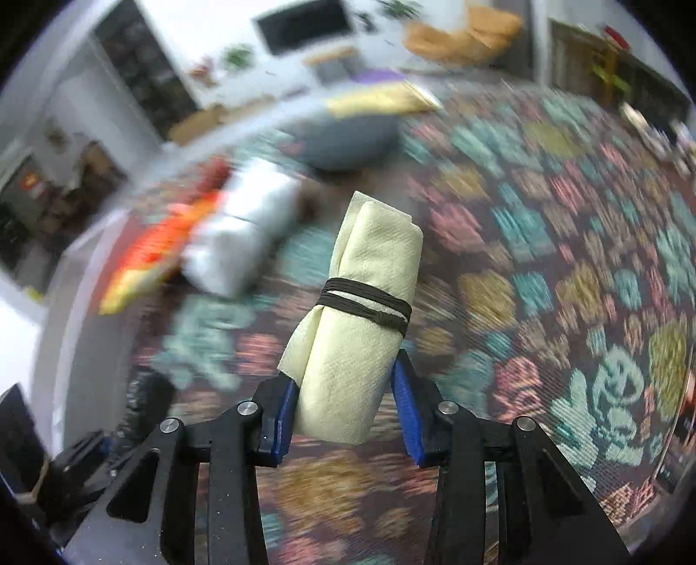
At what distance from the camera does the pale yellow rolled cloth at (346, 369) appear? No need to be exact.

4 inches

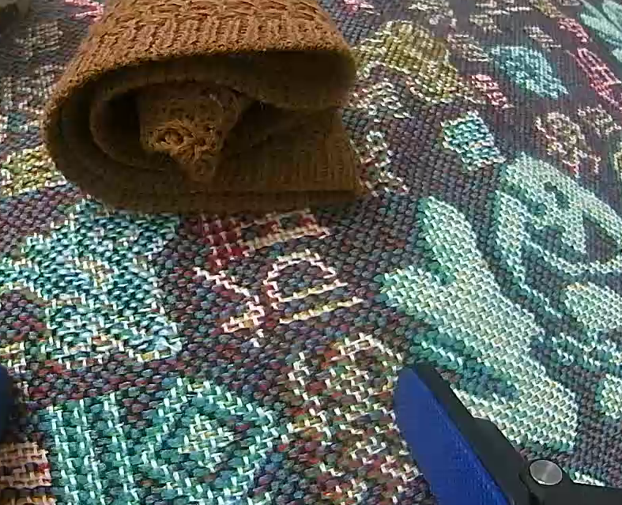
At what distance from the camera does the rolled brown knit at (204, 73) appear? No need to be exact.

4 inches

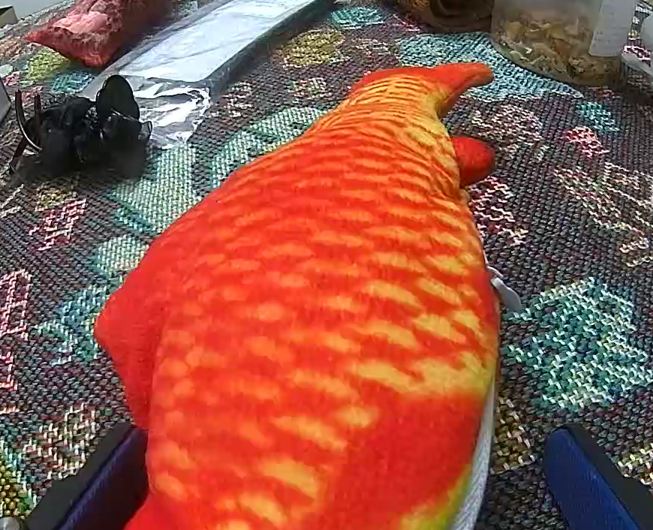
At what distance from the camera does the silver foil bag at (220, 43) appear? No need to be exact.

9 inches

